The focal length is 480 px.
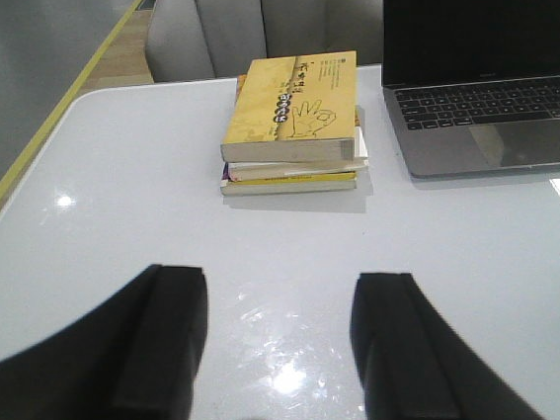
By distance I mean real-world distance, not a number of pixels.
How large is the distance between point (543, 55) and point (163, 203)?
551 mm

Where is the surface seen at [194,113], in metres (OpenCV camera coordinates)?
(-0.126, -0.142, 0.707)

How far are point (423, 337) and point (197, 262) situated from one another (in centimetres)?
41.1

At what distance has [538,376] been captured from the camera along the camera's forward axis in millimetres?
364

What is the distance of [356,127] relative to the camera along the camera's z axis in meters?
0.570

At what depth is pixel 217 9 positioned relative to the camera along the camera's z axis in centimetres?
96.1

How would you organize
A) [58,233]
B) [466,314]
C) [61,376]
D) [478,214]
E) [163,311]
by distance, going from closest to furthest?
[61,376]
[163,311]
[466,314]
[478,214]
[58,233]

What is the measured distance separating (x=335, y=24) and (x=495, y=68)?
0.384m

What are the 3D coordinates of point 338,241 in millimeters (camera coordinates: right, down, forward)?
(59, 32, 487)

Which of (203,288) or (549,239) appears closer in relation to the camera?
(203,288)

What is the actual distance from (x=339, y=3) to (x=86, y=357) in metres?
0.972

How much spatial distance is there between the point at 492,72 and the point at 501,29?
0.059 meters

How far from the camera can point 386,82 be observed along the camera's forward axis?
0.688 meters

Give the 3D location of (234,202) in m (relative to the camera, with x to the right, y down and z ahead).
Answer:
(-0.051, -0.009, 0.548)

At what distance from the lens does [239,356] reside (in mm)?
401

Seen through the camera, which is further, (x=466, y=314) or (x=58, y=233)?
(x=58, y=233)

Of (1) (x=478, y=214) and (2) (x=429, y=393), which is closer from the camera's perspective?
(2) (x=429, y=393)

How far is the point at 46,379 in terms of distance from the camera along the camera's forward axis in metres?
0.069

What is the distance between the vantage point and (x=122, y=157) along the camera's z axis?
638 millimetres

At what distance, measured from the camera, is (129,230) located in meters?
0.529

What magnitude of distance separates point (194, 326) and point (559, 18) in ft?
2.374

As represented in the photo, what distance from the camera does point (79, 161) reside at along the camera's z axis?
0.638 meters

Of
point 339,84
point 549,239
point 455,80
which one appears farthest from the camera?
point 455,80
